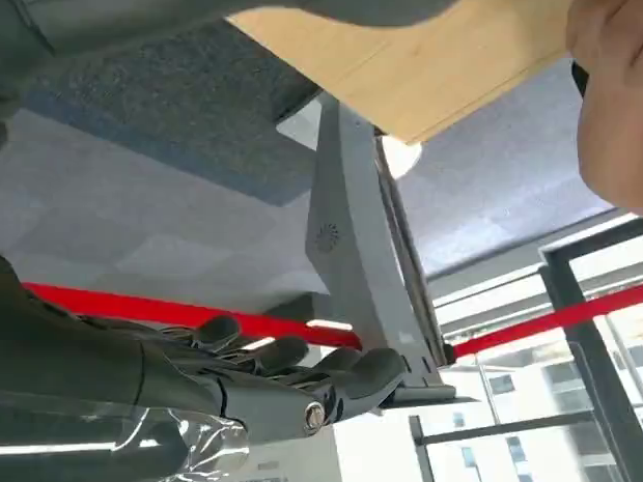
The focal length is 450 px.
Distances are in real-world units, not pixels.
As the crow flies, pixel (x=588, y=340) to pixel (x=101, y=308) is 3.2 meters.
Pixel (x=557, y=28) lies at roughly 0.5 meters from the camera.
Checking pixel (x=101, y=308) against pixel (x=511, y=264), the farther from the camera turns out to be pixel (x=511, y=264).
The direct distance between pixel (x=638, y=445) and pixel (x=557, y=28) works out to 3.1 meters.
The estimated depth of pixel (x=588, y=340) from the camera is 3.0 meters.
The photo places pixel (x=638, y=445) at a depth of 2.7 meters.
